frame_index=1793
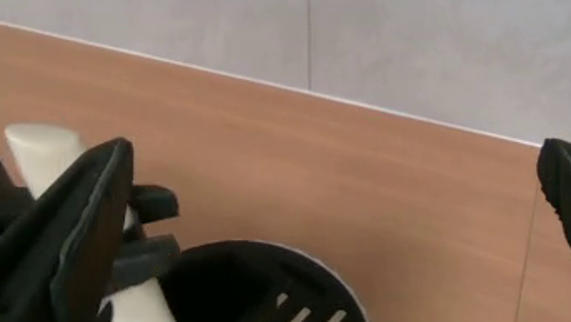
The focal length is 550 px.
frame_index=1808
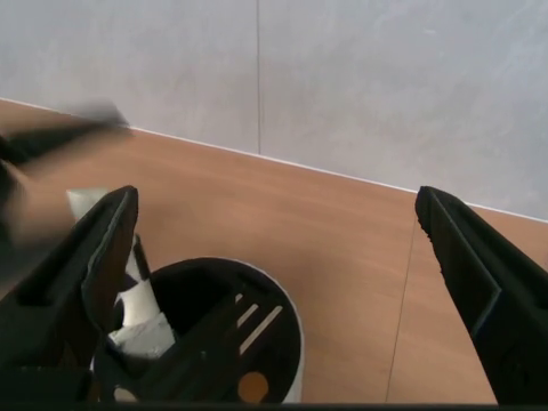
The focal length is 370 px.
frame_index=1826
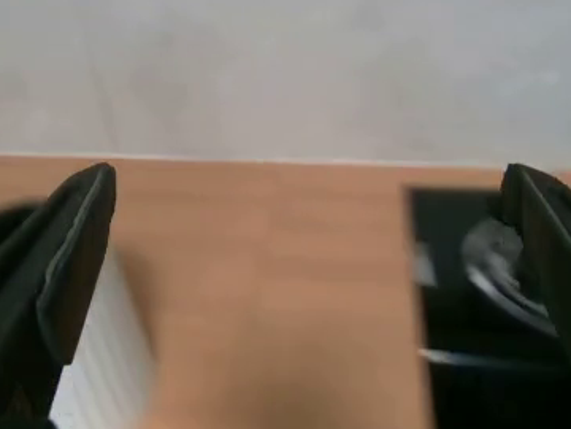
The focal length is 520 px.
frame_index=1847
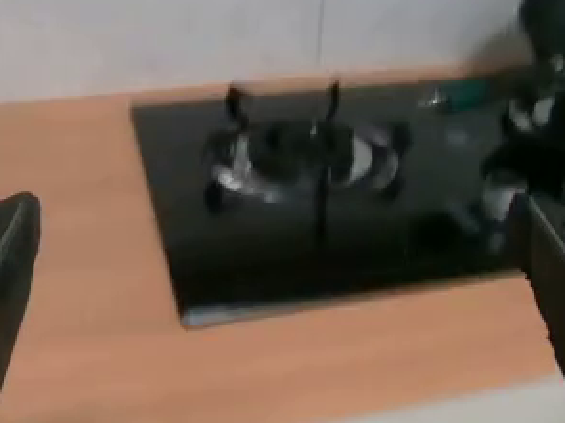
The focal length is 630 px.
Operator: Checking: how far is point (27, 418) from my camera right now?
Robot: 398 mm
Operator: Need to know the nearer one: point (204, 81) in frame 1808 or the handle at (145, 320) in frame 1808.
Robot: the handle at (145, 320) in frame 1808
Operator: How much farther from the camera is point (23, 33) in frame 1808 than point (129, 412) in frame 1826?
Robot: 301 mm
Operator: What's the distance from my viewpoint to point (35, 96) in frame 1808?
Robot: 925 mm
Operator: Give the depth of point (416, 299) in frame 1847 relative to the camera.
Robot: 528 mm
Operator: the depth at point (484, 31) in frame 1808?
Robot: 494 mm
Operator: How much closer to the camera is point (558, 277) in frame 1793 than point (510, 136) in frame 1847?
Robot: 221 mm
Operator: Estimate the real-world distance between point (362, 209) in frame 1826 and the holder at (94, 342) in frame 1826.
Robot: 447 mm
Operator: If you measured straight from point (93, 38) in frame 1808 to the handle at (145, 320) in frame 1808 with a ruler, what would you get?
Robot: 689 mm
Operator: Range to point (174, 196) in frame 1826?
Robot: 818 mm
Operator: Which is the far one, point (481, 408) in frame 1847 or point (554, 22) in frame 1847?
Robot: point (554, 22) in frame 1847
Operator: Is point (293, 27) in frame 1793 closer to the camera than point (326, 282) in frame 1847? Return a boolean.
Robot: false
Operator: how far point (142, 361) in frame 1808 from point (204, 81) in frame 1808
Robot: 563 mm
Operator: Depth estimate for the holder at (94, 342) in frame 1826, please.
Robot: 429 mm
